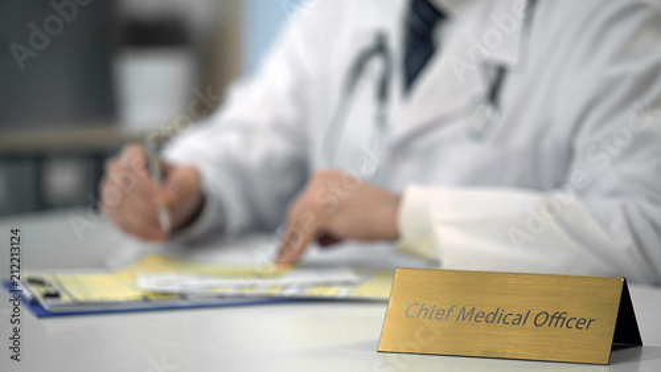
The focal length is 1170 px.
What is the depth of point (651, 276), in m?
0.993
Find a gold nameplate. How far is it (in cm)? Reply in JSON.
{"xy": [508, 317], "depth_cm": 77.1}
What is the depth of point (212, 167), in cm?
130.9
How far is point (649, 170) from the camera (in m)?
1.012
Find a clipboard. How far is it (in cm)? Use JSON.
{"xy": [151, 299], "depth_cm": 90.6}
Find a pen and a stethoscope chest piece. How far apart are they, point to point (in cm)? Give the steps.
Pen: at (157, 180), depth: about 115.7 cm
Stethoscope chest piece: at (480, 118), depth: about 118.4 cm
Difference in the image plane: about 32.8 cm
Depth difference = 118.4 - 115.7 = 2.7 cm
Distance = sqrt(difference in the image plane^2 + depth difference^2) = sqrt(32.8^2 + 2.7^2) = 32.9 cm
